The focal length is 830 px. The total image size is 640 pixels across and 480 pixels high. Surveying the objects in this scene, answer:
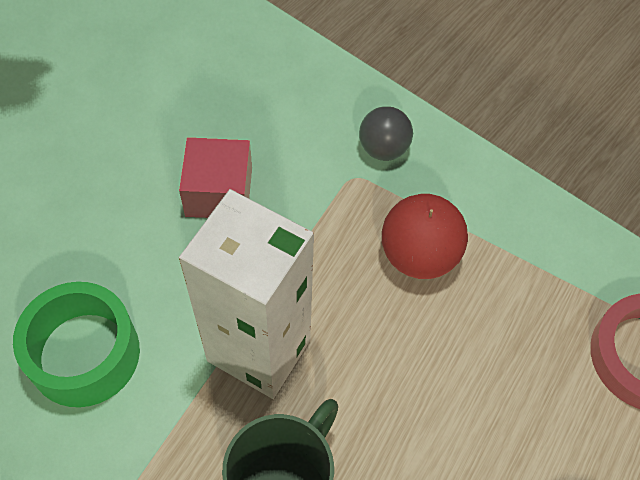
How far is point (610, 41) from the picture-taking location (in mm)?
1943

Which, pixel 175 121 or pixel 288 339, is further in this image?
pixel 175 121

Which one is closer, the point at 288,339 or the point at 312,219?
the point at 288,339

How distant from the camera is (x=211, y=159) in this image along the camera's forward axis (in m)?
0.79

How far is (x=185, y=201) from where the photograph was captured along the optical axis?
78.9 centimetres

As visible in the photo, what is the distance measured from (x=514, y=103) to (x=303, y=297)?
4.369 feet

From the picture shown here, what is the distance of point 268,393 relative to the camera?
2.359 ft

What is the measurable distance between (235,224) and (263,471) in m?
0.23

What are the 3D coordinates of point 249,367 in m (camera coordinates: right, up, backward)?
(-0.058, -0.105, -0.686)

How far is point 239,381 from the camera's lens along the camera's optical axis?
73.4 centimetres

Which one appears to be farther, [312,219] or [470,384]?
[312,219]

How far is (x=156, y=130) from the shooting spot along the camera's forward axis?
0.86 meters

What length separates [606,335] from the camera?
29.03 inches

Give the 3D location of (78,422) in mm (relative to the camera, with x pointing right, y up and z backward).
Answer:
(-207, -157, -715)

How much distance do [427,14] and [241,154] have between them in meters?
1.30

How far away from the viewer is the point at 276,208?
2.695 feet

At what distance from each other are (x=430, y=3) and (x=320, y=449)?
1560mm

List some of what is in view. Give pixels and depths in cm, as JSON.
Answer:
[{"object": "mug", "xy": [283, 448], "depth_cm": 69.2}]
